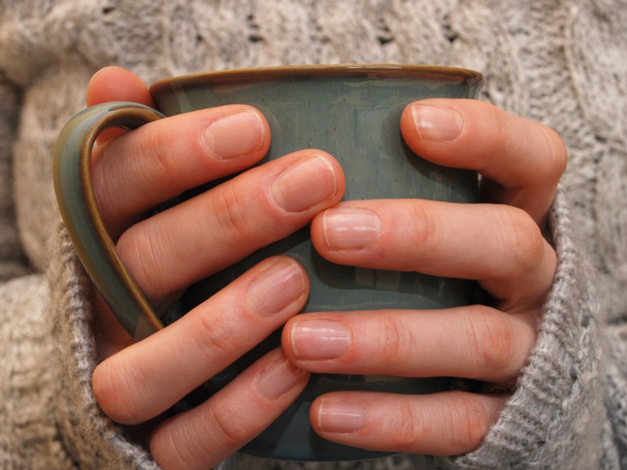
Out of the teal ceramic mug near (295, 124) and point (534, 183), closest to the camera is the teal ceramic mug near (295, 124).
The camera depth at the mug handle is 205 mm.
The z-distance from the camera to point (387, 152) is 213 mm.
Point (349, 352) has a depth from the camera of 215 mm.
In camera coordinates, point (204, 366) has a depth of 222 mm.
